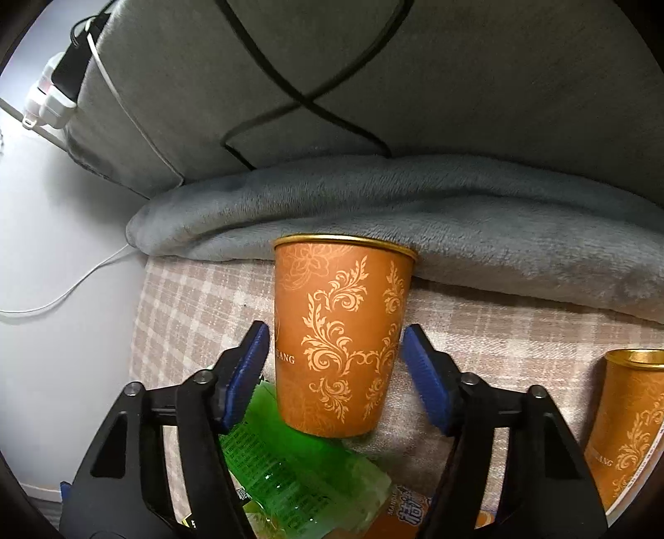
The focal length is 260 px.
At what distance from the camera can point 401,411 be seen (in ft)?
0.385

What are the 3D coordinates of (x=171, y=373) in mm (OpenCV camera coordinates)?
(-162, 112, 200)

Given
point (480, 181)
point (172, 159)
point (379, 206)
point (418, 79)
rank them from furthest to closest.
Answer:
point (172, 159) → point (379, 206) → point (480, 181) → point (418, 79)

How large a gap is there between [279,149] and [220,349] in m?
0.152

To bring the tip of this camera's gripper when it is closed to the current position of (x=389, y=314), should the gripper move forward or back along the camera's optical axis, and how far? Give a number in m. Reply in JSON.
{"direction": "back", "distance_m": 0.031}

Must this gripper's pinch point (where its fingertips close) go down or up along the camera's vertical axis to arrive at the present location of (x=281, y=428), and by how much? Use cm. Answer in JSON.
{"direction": "down", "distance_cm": 4.2}

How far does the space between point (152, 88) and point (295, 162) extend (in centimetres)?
9.2

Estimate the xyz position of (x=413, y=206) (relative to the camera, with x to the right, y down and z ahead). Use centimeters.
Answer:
(3.3, -2.3, 10.1)

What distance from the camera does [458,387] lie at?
0.226 feet

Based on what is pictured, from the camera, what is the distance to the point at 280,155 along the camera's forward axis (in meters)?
0.130

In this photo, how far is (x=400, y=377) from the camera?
0.124 meters

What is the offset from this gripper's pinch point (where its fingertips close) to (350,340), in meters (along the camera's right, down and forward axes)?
(0.005, -0.008, -0.039)

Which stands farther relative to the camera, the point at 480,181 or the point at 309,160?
the point at 309,160

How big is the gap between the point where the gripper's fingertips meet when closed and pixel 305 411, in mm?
47

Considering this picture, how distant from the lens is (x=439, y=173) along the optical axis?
0.094 meters

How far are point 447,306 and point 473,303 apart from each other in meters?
0.014

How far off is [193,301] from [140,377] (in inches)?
6.25

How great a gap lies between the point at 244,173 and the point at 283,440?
158 millimetres

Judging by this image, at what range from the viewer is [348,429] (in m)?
0.089

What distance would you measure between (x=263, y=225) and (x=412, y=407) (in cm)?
13.6

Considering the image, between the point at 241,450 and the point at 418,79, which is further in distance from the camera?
the point at 241,450

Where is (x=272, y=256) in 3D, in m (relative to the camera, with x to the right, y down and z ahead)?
(-0.039, -0.004, 0.160)

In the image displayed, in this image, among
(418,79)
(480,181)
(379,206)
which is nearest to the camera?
(418,79)

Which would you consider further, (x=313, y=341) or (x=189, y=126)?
(x=189, y=126)

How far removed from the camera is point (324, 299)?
0.303 ft

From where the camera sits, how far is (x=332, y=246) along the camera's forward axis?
3.63 inches

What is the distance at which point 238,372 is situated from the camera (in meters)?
0.078
